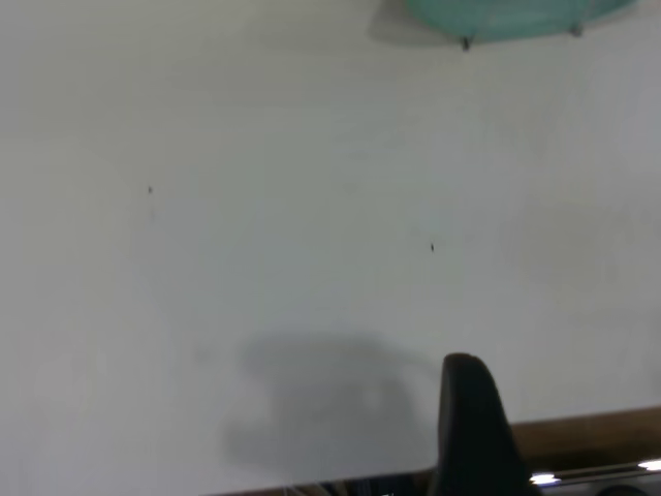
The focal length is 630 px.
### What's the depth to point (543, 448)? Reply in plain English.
The picture puts point (543, 448) at a depth of 45.1 cm.

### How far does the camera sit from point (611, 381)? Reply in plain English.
The depth at point (611, 381) is 44.8 cm.

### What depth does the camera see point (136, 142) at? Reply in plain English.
The range from the camera to point (136, 142) is 48.9 cm.

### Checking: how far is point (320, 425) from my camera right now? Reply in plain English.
Along the camera's viewing axis, point (320, 425) is 45.5 cm out.

